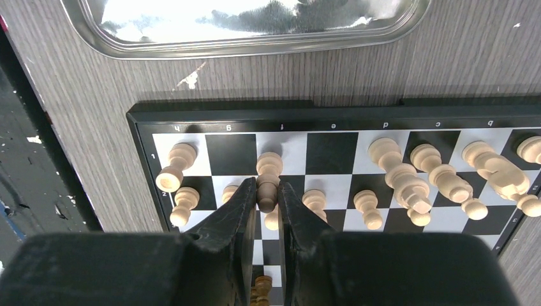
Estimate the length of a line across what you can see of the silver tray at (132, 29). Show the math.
Actual size ≈ 18.3 cm
Edges: (75, 29), (412, 29)
Size in pixels = 412 - 75 = 337 px
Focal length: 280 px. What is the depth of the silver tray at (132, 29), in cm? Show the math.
Depth = focal length × actual size / size in pixels = 280 × 18.3 / 337 = 15.2 cm
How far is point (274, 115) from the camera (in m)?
0.166
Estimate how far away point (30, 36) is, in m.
0.156
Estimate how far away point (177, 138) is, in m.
0.172
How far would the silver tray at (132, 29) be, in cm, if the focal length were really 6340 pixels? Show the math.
Depth = focal length × actual size / size in pixels = 6340 × 18.3 / 337 = 344.3 cm
